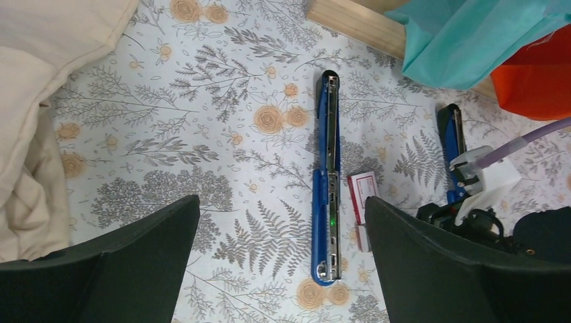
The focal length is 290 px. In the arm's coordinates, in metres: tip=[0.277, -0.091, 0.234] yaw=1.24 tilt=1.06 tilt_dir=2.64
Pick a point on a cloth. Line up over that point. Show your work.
Cloth: pixel (60, 33)
Spot straight below the gripper: (232, 206)
Offset right in the picture ≈ -0.193 m
Offset up in the picture ≈ 0.182 m
Picture right, in the arm's axes = (cos(yaw), sin(yaw)) = (cos(1.24), sin(1.24)) = (0.325, 0.946)
Picture up, in the arm's axes = (-sin(yaw), cos(yaw)) = (-0.946, 0.325)
Move = offset right × picture right + offset up × picture up = -0.193 × (0.325, 0.946) + 0.182 × (-0.946, 0.325) = (-0.235, -0.123) m
Target = tip + move = (0.277, -0.091) + (-0.235, -0.123) = (0.042, -0.214) m
Length of the move = √((-0.235)² + (-0.123)²) = 0.265 m
Lined up already (within 0.02 m)? 0.265 ≥ 0.02, so no
